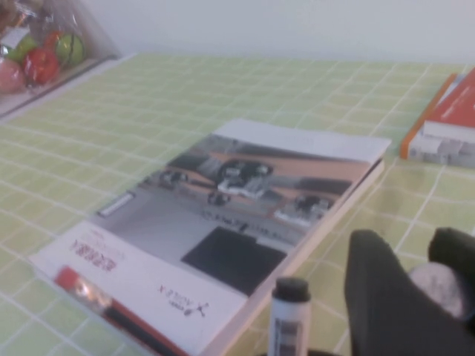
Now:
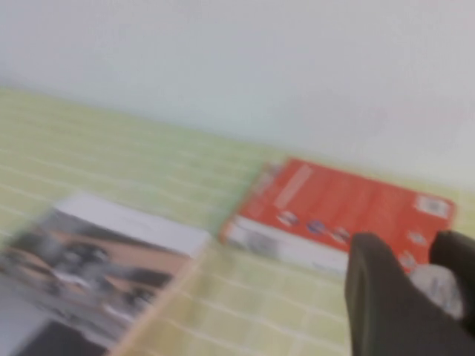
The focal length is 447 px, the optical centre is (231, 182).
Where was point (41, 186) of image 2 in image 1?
[196, 124]
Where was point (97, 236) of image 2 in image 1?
[258, 154]
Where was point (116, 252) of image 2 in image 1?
[282, 166]
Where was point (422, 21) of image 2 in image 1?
out of view
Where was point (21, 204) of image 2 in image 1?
[178, 140]
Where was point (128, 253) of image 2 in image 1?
[294, 166]
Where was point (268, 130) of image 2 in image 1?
[447, 44]
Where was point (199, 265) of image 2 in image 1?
[380, 180]
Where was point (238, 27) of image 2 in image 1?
out of view
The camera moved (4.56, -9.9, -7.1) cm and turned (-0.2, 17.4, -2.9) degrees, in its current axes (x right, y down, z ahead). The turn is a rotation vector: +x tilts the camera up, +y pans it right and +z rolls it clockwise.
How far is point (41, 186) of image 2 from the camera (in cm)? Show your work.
Match in image 1: (196, 124)
Lens distortion: small
Without the rotation = (196, 124) rotated by (0.2, -17.4, 2.9) degrees = (55, 113)
Shift in y = 113 - 186 = -73 px
Pixels from centre = 113 - 182 = -69 px
Depth = (focal length × move down - pixels from centre × move ahead) / shift = (447 × (-9.9) - (-69) × (-7.1)) / (-73) = (-4425.3 - 489.9) / (-73) = -4915.2 / (-73) = 67.3 cm
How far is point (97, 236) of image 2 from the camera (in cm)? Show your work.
Match in image 1: (258, 154)
Lens distortion: small
Without the rotation = (258, 154) rotated by (0.2, -17.4, 2.9) degrees = (122, 150)
Shift in y = 150 - 236 = -86 px
Pixels from centre = 150 - 182 = -32 px
Depth = (focal length × move down - pixels from centre × move ahead) / shift = (447 × (-9.9) - (-32) × (-7.1)) / (-86) = (-4425.3 - 227.2) / (-86) = -4652.5 / (-86) = 54.1 cm
